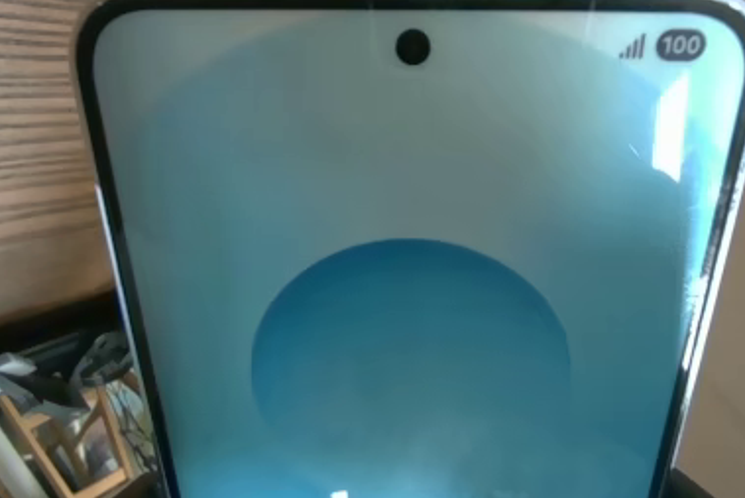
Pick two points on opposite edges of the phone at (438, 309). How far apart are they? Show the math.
Actual size: about 7.4 cm
Edges: (124, 309), (708, 309)
Apparent size = 708 - 124 = 584 px
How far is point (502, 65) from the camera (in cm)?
6.8
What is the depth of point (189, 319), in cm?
8.2
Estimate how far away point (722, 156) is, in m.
0.07
